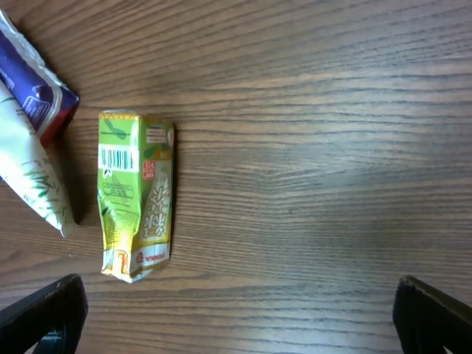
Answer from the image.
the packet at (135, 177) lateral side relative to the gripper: left
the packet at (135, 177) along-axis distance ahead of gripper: 14.7 cm
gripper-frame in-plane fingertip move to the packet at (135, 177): left by 7.9 cm, then down by 3.1 cm
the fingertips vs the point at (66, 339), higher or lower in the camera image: higher
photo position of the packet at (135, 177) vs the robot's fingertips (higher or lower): higher
